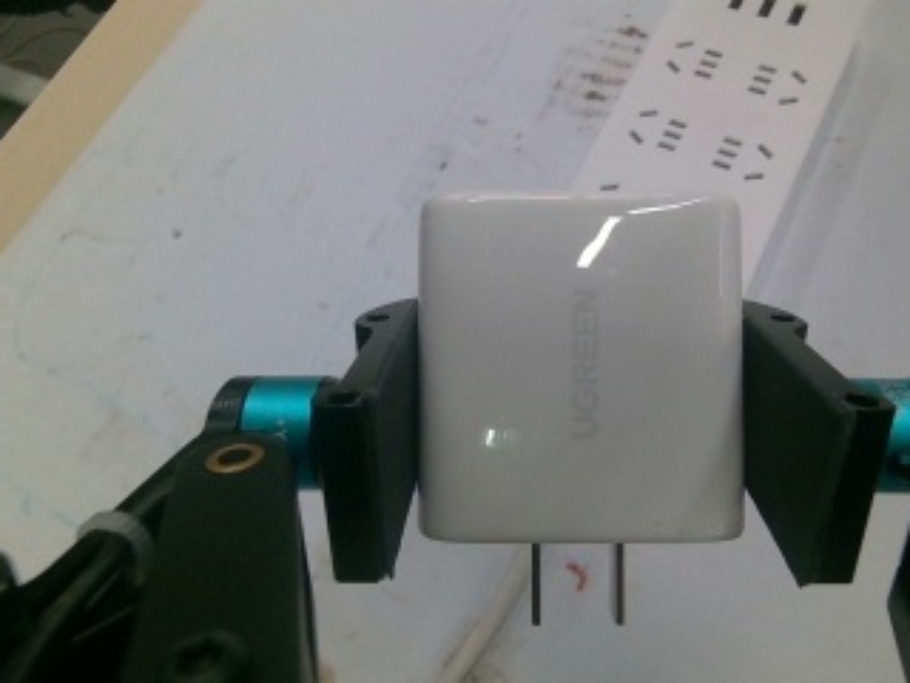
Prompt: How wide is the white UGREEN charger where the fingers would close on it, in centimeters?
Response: 4.9 centimeters

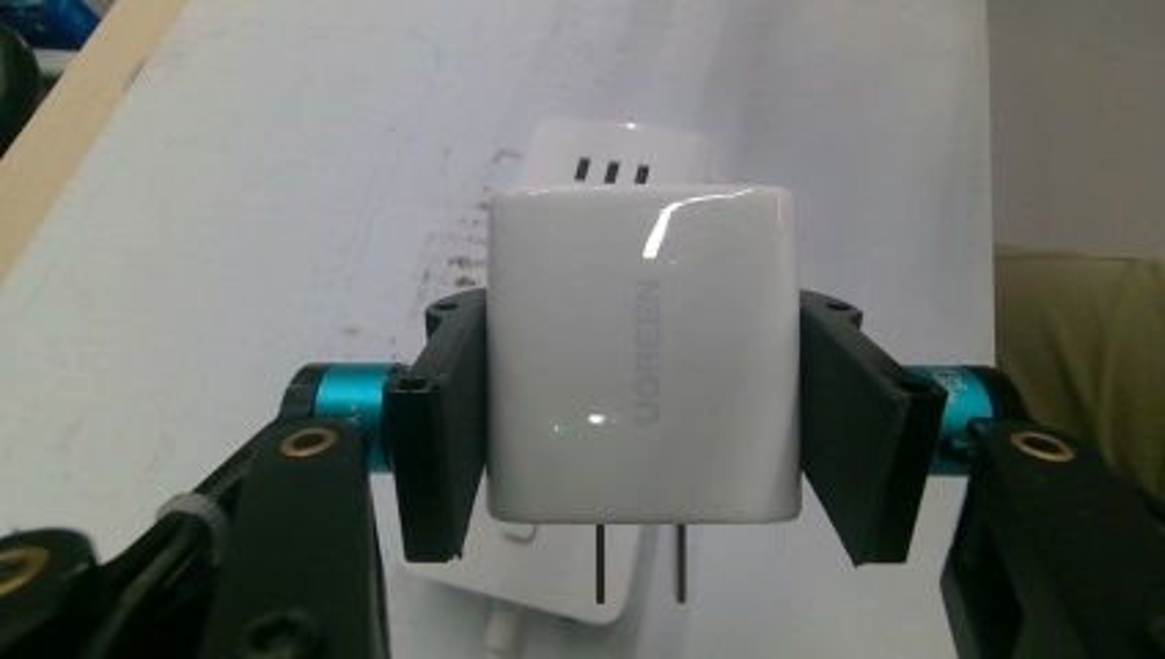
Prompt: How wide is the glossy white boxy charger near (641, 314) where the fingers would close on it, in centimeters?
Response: 4.9 centimeters

